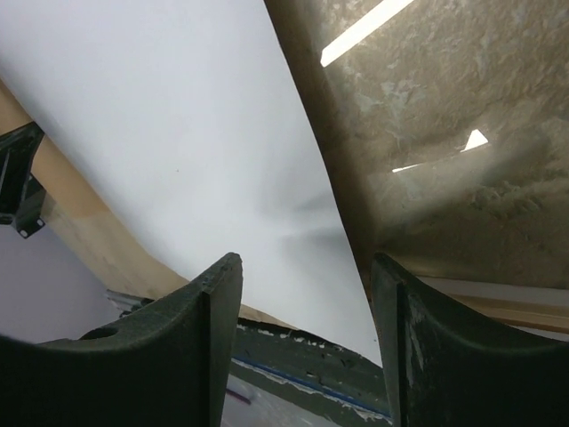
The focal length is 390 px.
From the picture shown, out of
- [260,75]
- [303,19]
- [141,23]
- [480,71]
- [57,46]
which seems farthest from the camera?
[57,46]

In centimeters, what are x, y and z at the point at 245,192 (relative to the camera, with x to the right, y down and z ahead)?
(-1.8, -1.0, 18.6)

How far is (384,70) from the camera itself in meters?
0.102

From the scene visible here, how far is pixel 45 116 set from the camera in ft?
0.976

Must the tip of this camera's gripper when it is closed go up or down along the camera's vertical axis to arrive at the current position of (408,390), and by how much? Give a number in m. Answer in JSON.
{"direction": "down", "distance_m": 0.024}

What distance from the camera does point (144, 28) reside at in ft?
0.515

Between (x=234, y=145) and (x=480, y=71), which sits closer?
(x=480, y=71)

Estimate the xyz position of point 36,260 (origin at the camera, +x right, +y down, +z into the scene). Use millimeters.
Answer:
(-473, 89, 762)

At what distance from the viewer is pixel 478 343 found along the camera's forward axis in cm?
6.0

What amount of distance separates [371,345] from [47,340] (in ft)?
2.572

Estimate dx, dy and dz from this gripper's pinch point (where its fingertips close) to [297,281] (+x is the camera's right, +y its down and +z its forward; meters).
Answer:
(-0.002, 0.018, 0.054)

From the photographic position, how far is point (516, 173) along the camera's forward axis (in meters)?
0.095

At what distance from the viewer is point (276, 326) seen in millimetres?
293

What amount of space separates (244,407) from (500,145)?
603 mm

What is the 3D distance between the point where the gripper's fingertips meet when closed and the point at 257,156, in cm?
4.7

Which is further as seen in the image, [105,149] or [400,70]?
[105,149]

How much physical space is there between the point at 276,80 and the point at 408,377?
0.317 feet

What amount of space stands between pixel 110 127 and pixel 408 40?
0.657 ft

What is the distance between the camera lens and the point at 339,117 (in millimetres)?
123

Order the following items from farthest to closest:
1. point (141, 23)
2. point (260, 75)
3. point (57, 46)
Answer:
1. point (57, 46)
2. point (141, 23)
3. point (260, 75)

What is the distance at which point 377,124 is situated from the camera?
0.375 feet

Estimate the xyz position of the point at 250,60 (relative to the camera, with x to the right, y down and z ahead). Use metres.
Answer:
(-0.011, -0.051, 0.130)

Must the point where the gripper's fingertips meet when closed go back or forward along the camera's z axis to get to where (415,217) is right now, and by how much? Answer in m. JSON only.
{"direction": "back", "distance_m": 0.021}

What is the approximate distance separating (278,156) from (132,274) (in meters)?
0.438

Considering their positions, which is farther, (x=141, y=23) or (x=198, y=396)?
(x=141, y=23)

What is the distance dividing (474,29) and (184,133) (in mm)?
140

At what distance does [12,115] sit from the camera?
0.374 metres
